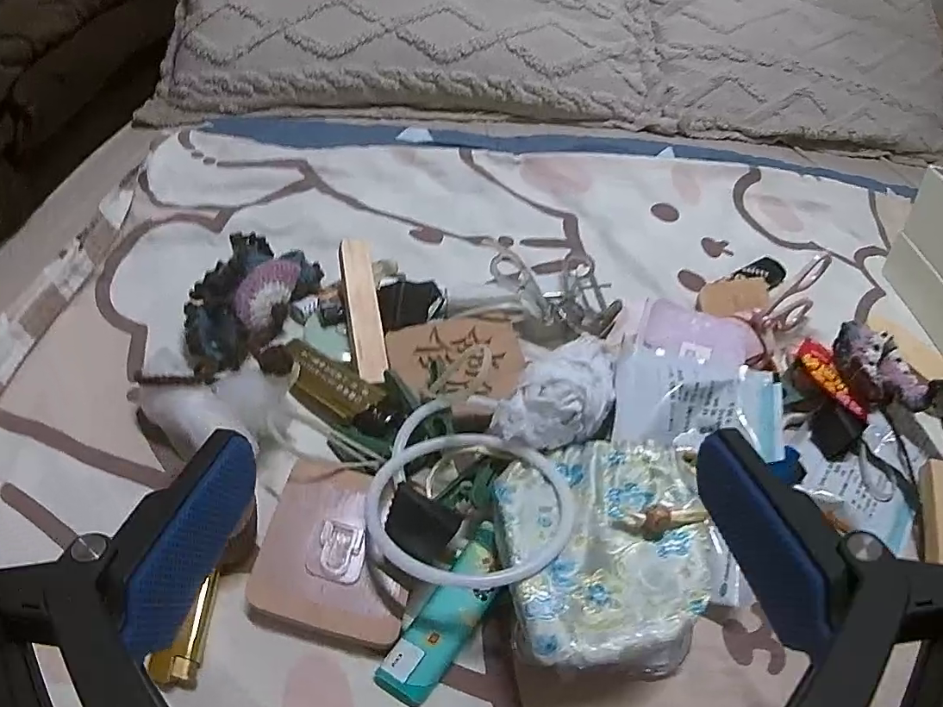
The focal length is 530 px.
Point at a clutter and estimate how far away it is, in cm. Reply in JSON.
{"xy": [560, 401], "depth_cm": 22.6}
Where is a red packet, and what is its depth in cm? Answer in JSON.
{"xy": [814, 359], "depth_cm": 27.0}
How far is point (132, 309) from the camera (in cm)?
29.5
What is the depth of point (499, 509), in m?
0.192
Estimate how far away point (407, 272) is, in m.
0.358
